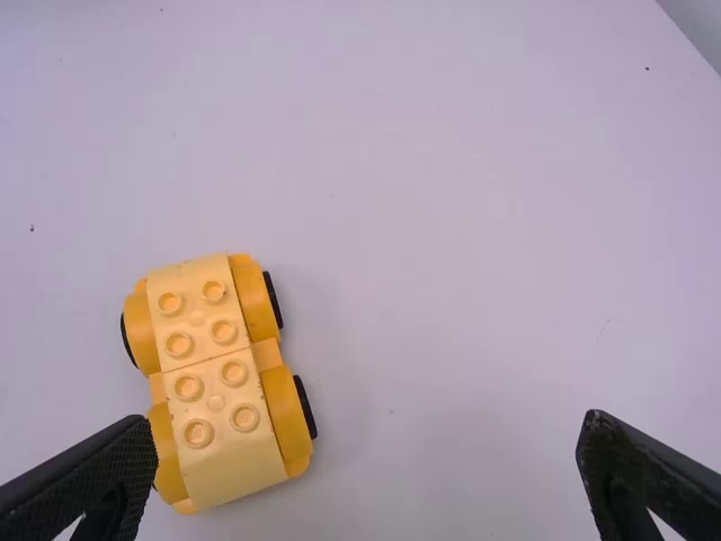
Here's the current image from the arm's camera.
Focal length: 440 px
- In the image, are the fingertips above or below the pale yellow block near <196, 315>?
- The fingertips appear below the pale yellow block near <196, 315> in the image.
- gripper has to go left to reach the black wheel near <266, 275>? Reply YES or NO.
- YES
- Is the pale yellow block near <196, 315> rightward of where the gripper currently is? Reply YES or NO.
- NO
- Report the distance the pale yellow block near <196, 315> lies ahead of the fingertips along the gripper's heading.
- About 6.9 cm along the axis.
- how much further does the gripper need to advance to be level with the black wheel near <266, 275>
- 10.1 cm from the fingertips.
